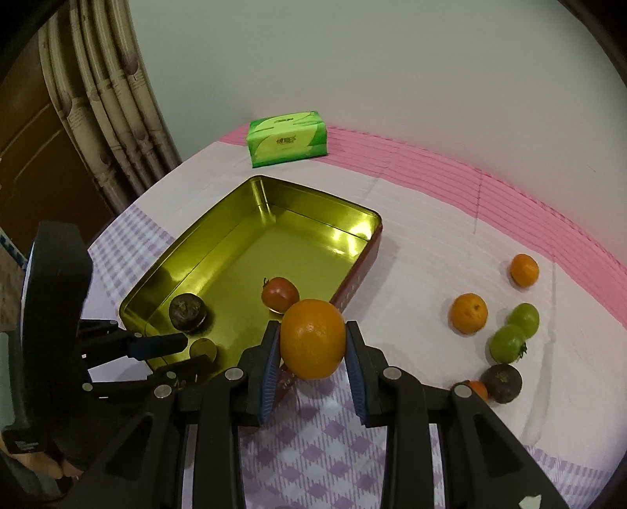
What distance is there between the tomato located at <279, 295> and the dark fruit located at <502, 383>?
I get 20.9 centimetres.
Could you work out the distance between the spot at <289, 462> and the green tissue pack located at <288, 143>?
Somewhere around 41.4 centimetres.
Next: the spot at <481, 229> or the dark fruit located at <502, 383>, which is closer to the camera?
Should be the dark fruit located at <502, 383>.
